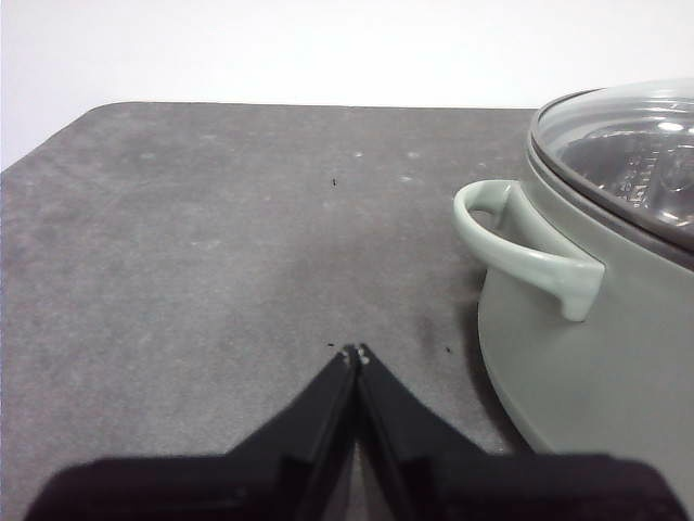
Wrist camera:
proximity winner the spot at (230, 59) vs the lid @ (629, 145): The lid @ (629, 145).
depth of the spot at (280, 23): 68 cm.
the spot at (521, 424) distance to camera: 24 cm.
